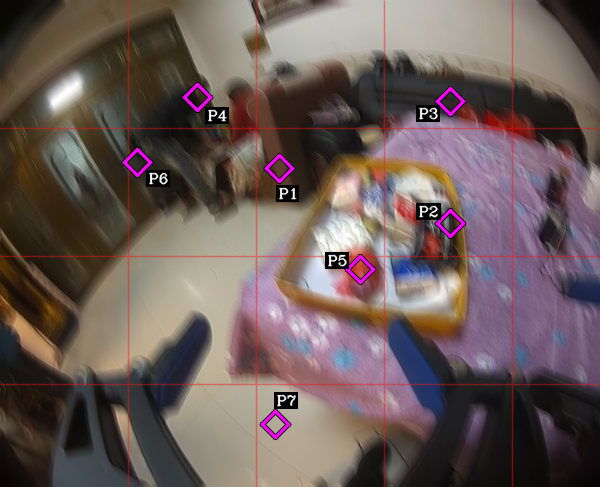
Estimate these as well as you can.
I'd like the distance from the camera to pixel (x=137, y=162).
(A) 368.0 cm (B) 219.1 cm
B
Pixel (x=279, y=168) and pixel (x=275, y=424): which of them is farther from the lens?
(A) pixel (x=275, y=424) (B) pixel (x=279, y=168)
B
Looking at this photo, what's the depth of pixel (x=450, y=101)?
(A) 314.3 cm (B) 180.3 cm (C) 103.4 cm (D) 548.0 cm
C
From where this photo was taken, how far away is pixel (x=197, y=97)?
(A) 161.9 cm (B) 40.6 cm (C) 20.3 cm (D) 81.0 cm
A
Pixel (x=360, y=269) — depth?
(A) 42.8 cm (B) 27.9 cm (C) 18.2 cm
B
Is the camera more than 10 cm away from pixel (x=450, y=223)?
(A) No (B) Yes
B
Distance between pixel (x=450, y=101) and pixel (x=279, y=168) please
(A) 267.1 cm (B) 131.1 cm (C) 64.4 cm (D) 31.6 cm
B
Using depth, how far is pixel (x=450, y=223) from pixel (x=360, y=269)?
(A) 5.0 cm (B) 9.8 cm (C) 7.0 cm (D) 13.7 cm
D
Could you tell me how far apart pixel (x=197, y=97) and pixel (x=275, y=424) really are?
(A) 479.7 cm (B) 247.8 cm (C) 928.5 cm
B
